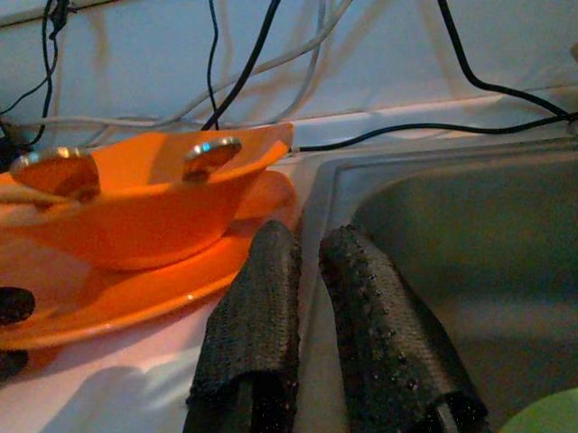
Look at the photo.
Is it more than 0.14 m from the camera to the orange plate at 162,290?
yep
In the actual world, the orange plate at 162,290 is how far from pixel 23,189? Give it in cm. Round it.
7
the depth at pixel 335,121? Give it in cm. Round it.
41
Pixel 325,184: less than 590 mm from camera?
yep
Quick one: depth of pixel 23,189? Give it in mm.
141
